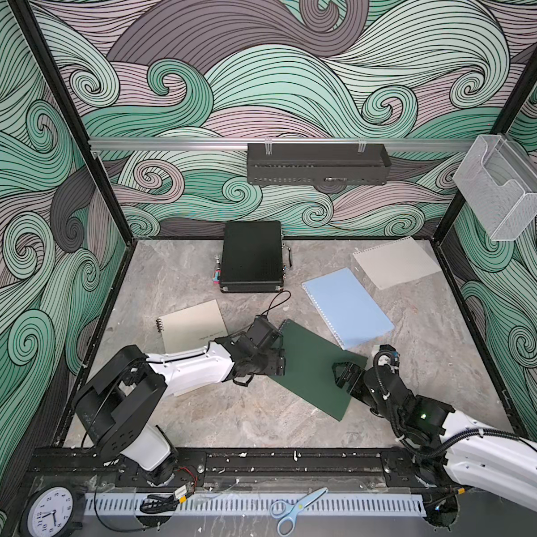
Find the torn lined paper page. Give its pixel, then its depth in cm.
(392, 263), 116.5 cm
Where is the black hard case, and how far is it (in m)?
(253, 251), 1.141 m
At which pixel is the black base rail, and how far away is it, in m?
(394, 462), 0.752 m
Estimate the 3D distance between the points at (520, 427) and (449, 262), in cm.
56.8
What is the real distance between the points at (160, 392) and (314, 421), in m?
0.50
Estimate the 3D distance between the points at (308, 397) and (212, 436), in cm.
26.0
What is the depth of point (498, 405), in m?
0.85
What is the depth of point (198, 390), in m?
0.87
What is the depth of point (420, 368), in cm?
90.9
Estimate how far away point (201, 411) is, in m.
0.84
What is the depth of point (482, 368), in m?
0.91
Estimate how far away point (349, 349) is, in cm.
94.4
